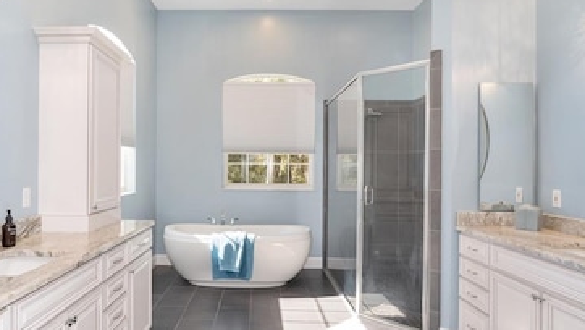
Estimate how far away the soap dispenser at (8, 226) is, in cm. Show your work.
Edges: (9, 209), (9, 248)
Actual size ≈ 19.8 cm
Apparent size = 248 − 209 = 39 px
Focal length ≈ 410 px
Depth = focal length × actual size ÷ apparent size = 410 × 19.8 ÷ 39 = 208.2 cm
